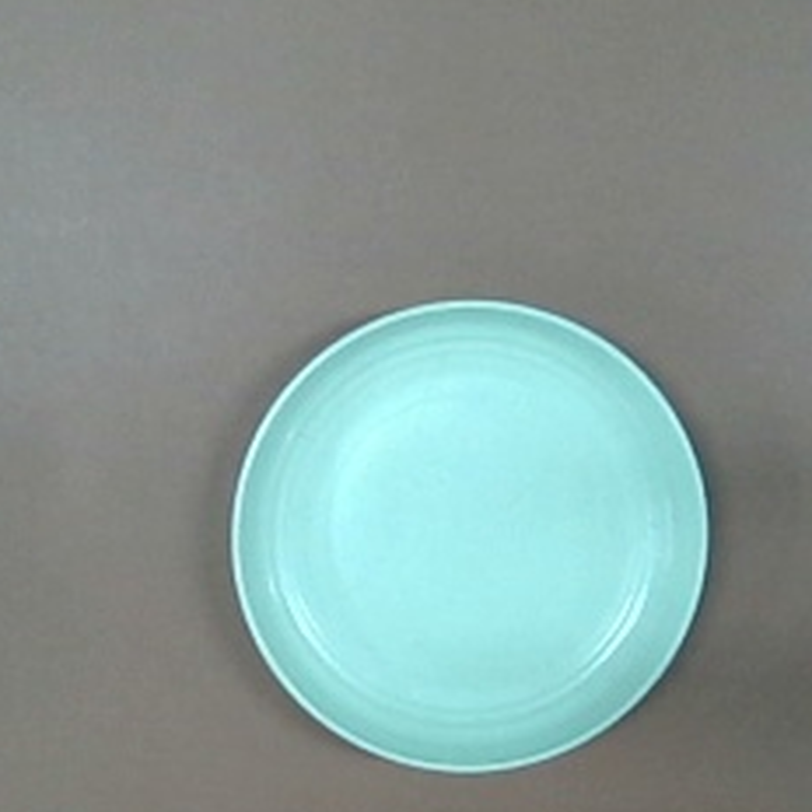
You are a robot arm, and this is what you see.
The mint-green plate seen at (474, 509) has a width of 0.198 m.
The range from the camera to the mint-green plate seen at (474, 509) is 0.585 m.
